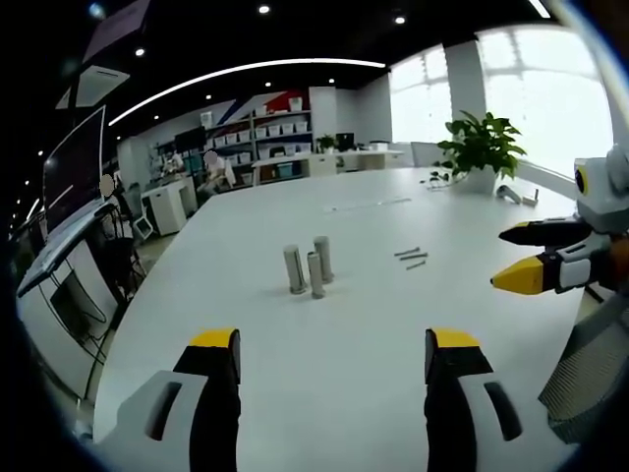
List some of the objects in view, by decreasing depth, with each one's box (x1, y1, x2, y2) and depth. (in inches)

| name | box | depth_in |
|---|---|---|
| white storage bin | [295, 121, 308, 133] | 180.7 |
| white storage bin | [281, 123, 294, 135] | 177.7 |
| white storage bin | [267, 125, 280, 137] | 175.3 |
| white storage bin | [238, 130, 251, 143] | 172.2 |
| white storage bin | [289, 97, 303, 111] | 170.0 |
| green potted plant | [316, 135, 336, 153] | 123.7 |
| black monitor | [175, 127, 206, 153] | 117.0 |
| green potted plant | [430, 111, 526, 194] | 24.1 |
| metal cylinder | [283, 245, 307, 294] | 10.7 |
| metal cylinder | [314, 236, 334, 283] | 10.6 |
| metal cylinder | [308, 252, 325, 299] | 9.6 |

